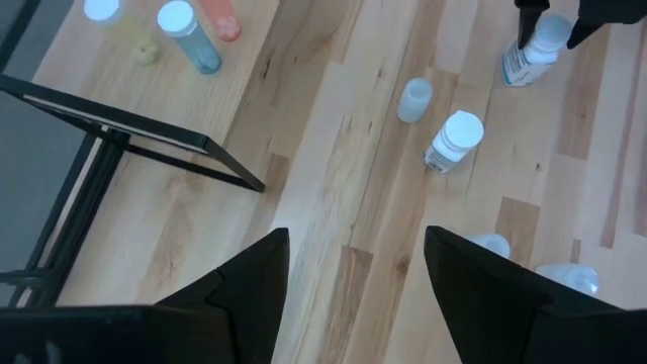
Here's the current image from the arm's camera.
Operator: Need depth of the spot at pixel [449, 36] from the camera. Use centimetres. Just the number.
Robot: 45.4
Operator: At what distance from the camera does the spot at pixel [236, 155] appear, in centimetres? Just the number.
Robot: 43.4
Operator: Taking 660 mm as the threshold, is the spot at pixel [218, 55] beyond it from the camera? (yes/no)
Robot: No.
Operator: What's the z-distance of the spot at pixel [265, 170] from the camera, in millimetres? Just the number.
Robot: 427
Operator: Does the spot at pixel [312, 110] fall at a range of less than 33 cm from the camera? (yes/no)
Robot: No.
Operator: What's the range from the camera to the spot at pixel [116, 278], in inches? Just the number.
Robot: 16.1
